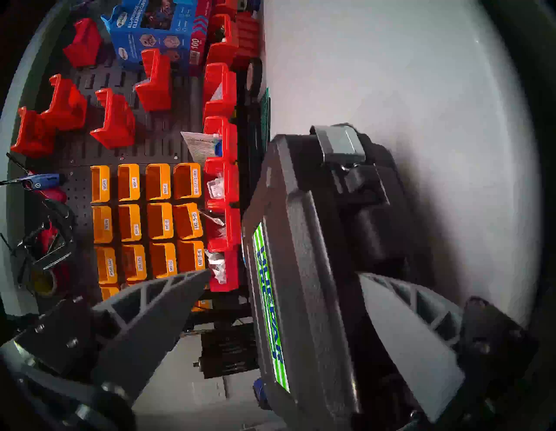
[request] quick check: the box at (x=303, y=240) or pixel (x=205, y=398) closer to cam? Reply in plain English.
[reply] When the box at (x=303, y=240) and pixel (x=205, y=398) are compared by distance to the camera, the closer is the box at (x=303, y=240).
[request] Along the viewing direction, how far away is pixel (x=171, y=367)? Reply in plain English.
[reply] Looking through the camera, pixel (x=171, y=367) is about 697 millimetres away.
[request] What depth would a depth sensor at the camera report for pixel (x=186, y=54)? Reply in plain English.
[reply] Along the camera's viewing axis, pixel (x=186, y=54) is 488 millimetres out.
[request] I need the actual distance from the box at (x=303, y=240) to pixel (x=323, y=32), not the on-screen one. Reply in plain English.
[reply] The estimated distance from pixel (x=323, y=32) to the box at (x=303, y=240) is 322 millimetres.
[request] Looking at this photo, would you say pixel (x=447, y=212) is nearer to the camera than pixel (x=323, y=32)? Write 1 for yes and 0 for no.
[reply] 1
